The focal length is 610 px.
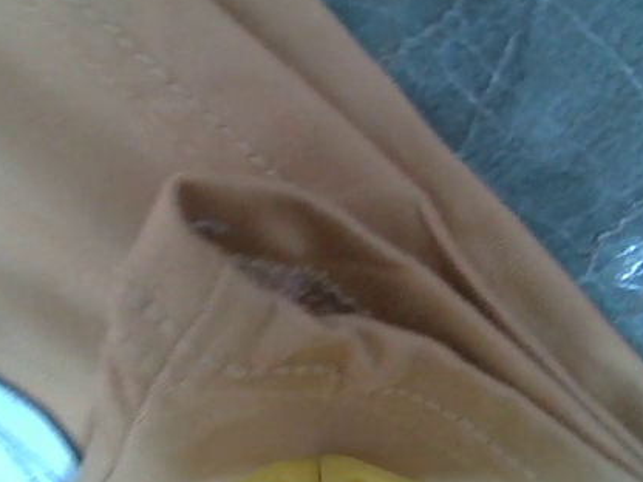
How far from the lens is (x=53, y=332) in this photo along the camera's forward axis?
3.92 inches

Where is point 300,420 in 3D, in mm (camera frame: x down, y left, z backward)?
(28, 3, -94)

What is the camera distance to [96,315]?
9.7cm

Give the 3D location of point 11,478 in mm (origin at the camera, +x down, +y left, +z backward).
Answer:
(45, 59, -113)

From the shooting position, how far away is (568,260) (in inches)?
3.27

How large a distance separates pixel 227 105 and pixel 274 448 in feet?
0.18

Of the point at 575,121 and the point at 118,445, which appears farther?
the point at 118,445

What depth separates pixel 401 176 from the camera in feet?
0.27

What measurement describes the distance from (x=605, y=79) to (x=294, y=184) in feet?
0.14

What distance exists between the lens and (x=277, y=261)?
88 mm

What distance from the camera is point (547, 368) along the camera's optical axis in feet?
0.29

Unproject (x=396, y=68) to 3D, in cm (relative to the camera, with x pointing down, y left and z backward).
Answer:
(-2.2, -1.0, -7.8)

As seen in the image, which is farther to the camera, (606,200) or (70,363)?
(70,363)

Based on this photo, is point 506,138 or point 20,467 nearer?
point 506,138

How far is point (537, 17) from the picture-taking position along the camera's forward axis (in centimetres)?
7.3

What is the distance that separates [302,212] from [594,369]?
1.92 inches

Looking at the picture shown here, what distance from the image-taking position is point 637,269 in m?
0.08

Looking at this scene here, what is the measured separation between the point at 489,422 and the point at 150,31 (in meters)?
0.07

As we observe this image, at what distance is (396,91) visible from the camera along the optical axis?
79mm

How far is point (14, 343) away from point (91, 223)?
0.093 feet

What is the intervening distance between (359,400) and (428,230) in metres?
0.03
